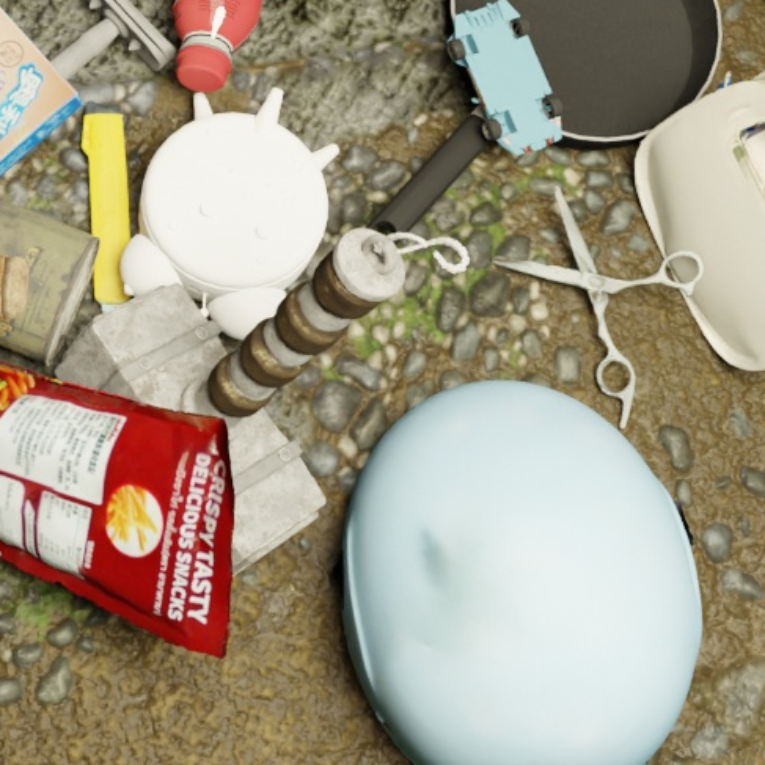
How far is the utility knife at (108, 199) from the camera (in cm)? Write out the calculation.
Edges: (100, 112), (116, 305)
Actual size parallel to the image plane ≈ 13.4 cm
Size in pixels = sqrt((116 - 100)^2 + (305 - 112)^2) = 194 px
Focal length ≈ 1440 px
Distance from the camera = focal length * actual size / size in pixels = 1440 * 13.4 / 194 = 99.5 cm
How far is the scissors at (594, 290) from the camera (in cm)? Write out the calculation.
Edges: (553, 200), (702, 275)
Actual size parallel to the image plane ≈ 11.6 cm
Size in pixels = sqrt((702 - 553)^2 + (275 - 200)^2) = 167 px
Distance from the camera = focal length * actual size / size in pixels = 1440 * 11.6 / 167 = 100.0 cm
